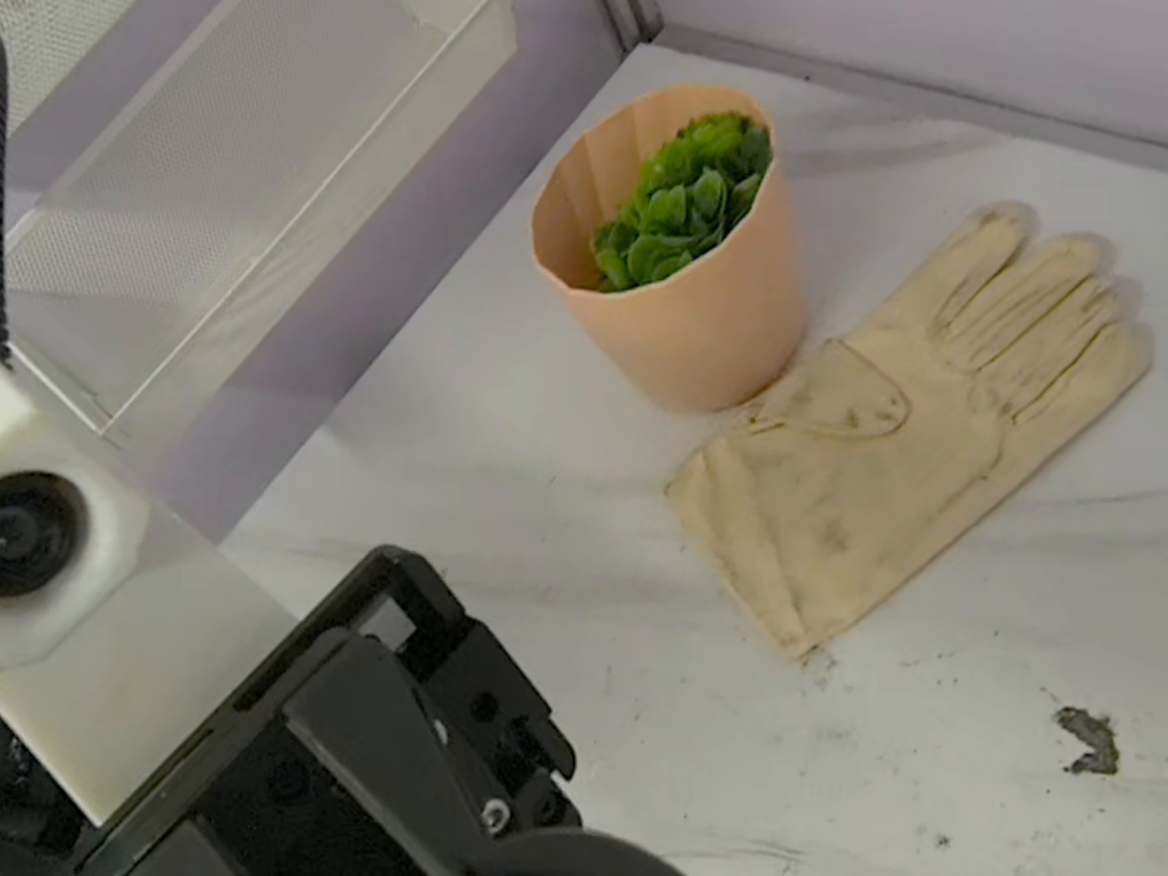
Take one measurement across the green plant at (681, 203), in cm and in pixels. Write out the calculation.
Actual size ≈ 11.0 cm
Opposite edges: (600, 285), (761, 124)
Size in pixels = √((761 − 600)² + (285 − 124)²) = 228 px
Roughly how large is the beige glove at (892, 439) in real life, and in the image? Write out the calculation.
Actual size ≈ 24.0 cm
Opposite edges: (727, 579), (1101, 263)
Size in pixels = √((1101 − 727)² + (579 − 263)²) = 490 px
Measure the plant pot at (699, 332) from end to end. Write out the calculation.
Actual size ≈ 16.5 cm
Opposite edges: (603, 120), (782, 371)
Size in pixels = √((782 − 603)² + (371 − 120)²) = 308 px
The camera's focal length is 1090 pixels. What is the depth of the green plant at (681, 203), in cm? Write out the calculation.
Distance = focal length × actual size / size in pixels = 1090 × 11.0 / 228 = 52.6 cm
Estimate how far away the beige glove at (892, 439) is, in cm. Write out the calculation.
Distance = focal length × actual size / size in pixels = 1090 × 24.0 / 490 = 53.4 cm
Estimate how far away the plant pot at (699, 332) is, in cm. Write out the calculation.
Distance = focal length × actual size / size in pixels = 1090 × 16.5 / 308 = 58.4 cm
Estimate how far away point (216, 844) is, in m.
0.179
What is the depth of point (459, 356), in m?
0.754
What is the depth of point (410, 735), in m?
0.179
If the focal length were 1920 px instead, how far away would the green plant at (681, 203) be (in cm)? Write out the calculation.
Distance = focal length × actual size / size in pixels = 1920 × 11.0 / 228 = 92.6 cm
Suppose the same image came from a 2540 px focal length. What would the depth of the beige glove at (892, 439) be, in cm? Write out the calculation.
Distance = focal length × actual size / size in pixels = 2540 × 24.0 / 490 = 124.4 cm
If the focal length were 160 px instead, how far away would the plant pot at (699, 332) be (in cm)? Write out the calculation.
Distance = focal length × actual size / size in pixels = 160 × 16.5 / 308 = 8.6 cm
